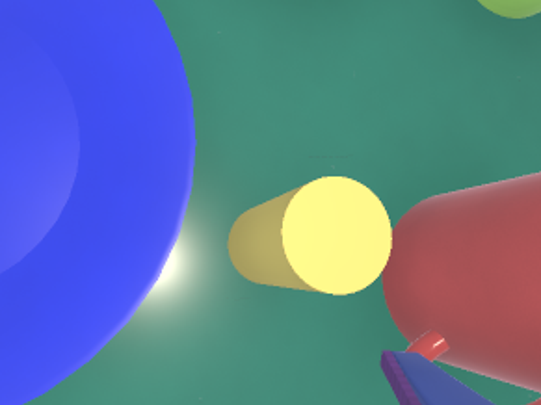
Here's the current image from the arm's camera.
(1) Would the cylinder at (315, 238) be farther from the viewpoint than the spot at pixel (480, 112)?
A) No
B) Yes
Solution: A
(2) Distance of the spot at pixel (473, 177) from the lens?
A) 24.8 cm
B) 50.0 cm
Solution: A
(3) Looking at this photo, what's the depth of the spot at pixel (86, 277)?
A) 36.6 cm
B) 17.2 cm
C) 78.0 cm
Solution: B
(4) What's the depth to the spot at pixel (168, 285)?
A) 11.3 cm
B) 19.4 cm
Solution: B
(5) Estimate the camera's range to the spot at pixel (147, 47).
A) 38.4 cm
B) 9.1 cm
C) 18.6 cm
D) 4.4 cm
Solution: C
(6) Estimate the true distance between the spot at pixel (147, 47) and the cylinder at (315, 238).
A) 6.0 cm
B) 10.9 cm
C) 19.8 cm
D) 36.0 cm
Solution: B
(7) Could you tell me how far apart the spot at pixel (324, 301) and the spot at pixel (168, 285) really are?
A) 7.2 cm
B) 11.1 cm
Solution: A
